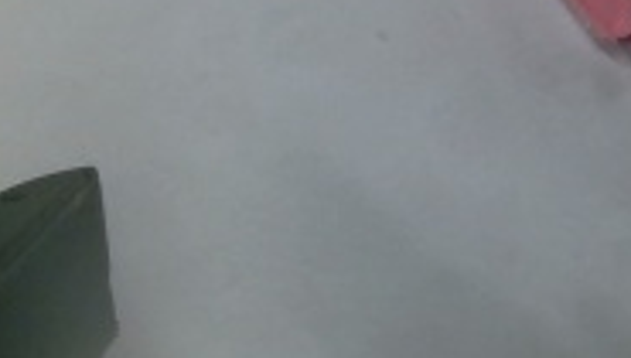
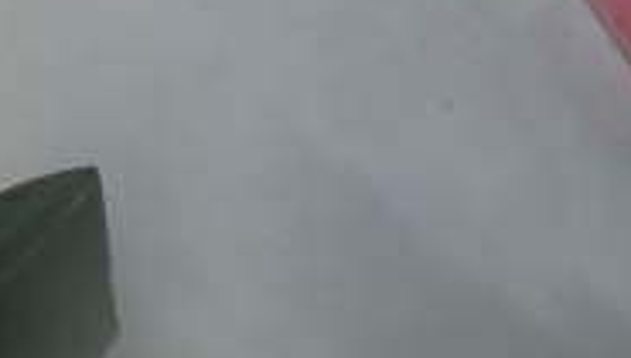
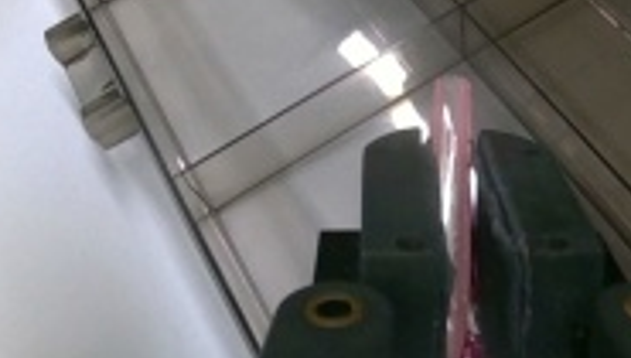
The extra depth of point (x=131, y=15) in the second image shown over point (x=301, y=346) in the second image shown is 45mm.
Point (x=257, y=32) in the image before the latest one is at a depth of 177mm.
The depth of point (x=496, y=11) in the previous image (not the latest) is 167mm.
